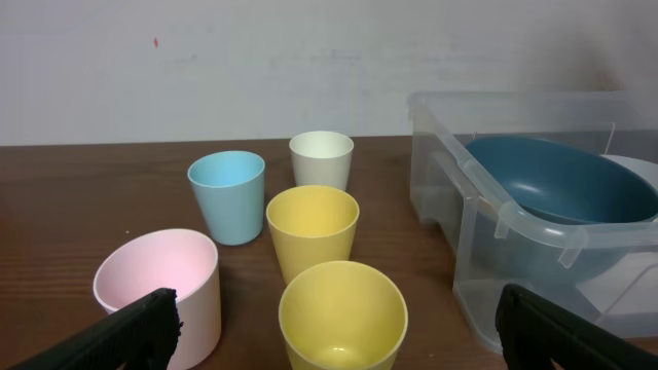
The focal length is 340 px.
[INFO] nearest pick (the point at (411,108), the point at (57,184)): The point at (411,108).
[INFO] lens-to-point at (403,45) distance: 21.1 inches.
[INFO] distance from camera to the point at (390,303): 8.3 inches.
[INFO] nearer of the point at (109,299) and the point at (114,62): The point at (109,299).
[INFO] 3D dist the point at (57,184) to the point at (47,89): 7.0 inches.
